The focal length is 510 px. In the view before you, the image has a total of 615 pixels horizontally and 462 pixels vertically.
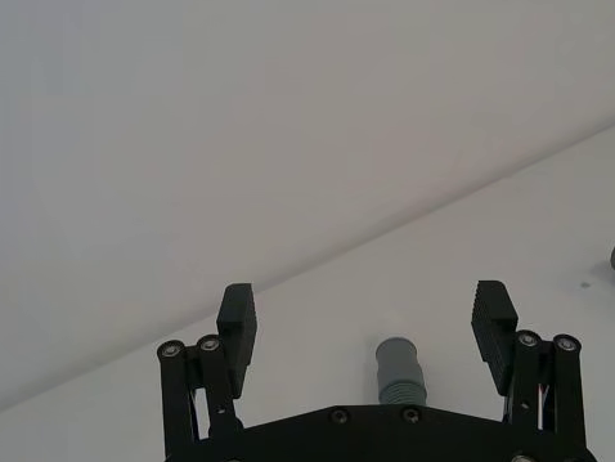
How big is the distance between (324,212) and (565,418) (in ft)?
1.102

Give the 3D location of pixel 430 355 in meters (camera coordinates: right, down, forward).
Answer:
(0.081, 0.083, 0.328)

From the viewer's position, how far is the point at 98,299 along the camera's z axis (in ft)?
1.216

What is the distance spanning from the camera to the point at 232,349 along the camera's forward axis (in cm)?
14.4

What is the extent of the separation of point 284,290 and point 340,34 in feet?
0.673

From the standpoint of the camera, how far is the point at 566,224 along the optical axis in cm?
43.4

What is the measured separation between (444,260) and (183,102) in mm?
238

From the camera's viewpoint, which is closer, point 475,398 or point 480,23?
point 475,398

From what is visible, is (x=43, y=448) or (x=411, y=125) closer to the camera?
(x=43, y=448)

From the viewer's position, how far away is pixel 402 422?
98 millimetres

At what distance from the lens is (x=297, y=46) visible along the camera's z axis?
36.9cm

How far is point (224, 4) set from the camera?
1.095ft

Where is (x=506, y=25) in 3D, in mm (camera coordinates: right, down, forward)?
(181, -188, 451)

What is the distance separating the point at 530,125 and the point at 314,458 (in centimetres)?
51.0

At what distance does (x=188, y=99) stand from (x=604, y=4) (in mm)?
429

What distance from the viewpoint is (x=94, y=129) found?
327 mm

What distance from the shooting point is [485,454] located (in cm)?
9.1

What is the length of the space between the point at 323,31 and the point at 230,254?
18.4 centimetres

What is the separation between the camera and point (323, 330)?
14.52 inches

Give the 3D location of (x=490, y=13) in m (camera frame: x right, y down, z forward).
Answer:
(0.162, -0.192, 0.438)
